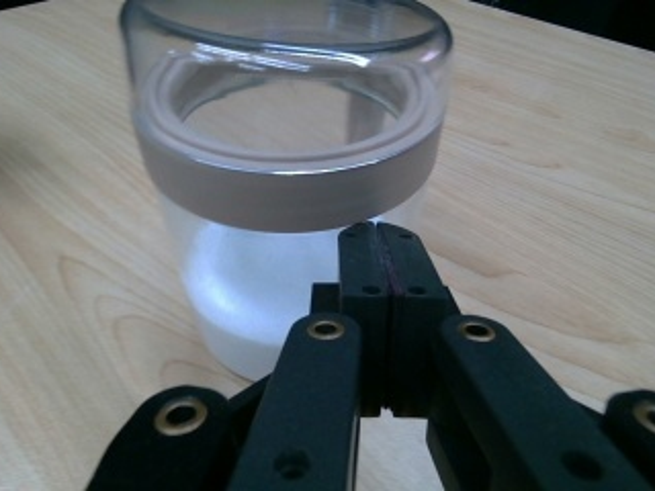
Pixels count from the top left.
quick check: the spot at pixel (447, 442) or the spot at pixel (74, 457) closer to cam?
the spot at pixel (447, 442)
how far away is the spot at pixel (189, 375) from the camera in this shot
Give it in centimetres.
about 15.8 centimeters
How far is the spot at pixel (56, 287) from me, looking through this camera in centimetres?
about 18.4 centimeters
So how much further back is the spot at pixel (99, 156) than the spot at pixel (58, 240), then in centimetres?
about 4.6 centimeters
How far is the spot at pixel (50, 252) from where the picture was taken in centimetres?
about 19.7 centimeters
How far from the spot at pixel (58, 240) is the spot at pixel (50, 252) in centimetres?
about 0.8 centimeters
